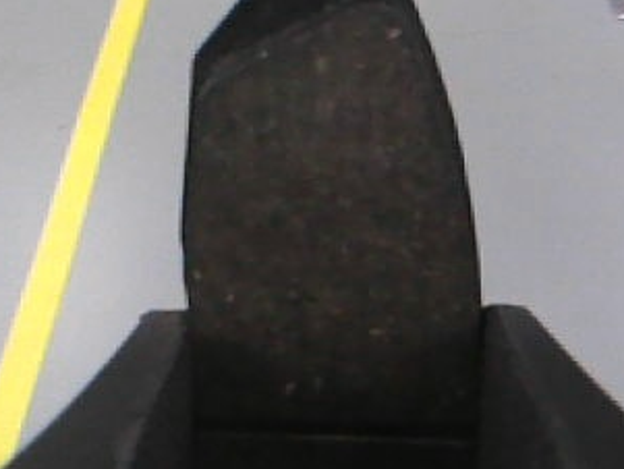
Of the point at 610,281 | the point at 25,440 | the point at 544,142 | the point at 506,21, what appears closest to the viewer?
the point at 25,440

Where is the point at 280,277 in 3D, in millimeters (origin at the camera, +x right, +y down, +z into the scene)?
(-4, 5, 122)

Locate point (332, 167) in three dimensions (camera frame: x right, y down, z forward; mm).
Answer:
(3, -8, 125)

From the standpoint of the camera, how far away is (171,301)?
4.744 ft

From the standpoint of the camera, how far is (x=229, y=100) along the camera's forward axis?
12.8 centimetres

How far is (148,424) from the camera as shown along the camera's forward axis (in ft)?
0.325

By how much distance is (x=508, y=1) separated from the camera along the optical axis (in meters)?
1.906

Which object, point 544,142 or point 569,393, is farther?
point 544,142

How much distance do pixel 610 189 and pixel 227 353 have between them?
152.6cm

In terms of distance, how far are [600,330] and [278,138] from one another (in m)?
1.339

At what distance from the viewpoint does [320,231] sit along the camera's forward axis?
123 millimetres

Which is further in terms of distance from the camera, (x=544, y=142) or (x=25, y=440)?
(x=544, y=142)

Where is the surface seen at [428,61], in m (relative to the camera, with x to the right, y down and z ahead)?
(0.015, -0.022, 0.131)

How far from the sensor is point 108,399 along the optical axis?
0.104m

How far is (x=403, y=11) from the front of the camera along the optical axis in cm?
12.9

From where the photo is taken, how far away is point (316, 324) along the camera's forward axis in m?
0.121

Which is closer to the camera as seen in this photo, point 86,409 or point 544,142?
point 86,409

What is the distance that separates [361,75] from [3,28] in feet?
6.185

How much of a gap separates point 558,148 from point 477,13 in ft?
1.250

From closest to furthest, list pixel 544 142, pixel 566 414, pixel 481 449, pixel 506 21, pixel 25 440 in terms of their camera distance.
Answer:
pixel 566 414 → pixel 481 449 → pixel 25 440 → pixel 544 142 → pixel 506 21

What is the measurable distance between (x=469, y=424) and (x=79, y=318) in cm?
135.8

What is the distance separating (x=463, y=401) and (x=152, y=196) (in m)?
1.493

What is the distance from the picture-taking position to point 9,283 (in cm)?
148.2
